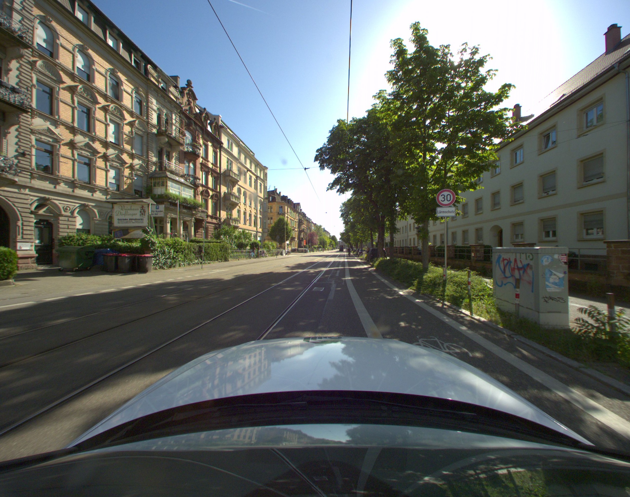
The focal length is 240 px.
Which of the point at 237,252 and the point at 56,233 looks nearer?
the point at 56,233

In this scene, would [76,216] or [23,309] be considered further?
[76,216]

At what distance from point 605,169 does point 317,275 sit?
15928 millimetres

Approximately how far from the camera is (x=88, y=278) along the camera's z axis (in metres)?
11.4

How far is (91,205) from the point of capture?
17.4 m

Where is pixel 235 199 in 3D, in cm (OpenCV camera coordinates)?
(-1344, -762, 3785)

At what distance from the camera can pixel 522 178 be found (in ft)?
59.0

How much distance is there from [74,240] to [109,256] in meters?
4.74

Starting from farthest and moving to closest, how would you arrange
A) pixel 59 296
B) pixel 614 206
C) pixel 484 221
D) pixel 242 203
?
1. pixel 242 203
2. pixel 484 221
3. pixel 614 206
4. pixel 59 296

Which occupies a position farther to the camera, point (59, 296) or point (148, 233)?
point (148, 233)

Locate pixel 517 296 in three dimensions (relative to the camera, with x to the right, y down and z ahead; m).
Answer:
(4.08, 1.00, 4.84)

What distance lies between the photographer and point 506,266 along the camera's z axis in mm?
5393

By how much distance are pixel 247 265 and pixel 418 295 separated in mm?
16124

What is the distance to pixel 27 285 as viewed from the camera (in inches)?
355

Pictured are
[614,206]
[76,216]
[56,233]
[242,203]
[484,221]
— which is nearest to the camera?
[614,206]

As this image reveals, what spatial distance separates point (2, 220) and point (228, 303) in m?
17.6

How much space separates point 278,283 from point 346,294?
11.0 feet

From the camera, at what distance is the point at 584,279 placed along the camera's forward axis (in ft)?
24.0

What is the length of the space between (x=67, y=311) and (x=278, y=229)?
170 ft

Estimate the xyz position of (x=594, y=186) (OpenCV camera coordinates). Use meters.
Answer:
(14.95, -3.24, 12.81)

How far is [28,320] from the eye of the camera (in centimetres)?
488

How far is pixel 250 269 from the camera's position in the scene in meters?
16.4

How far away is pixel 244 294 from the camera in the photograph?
7.51 metres
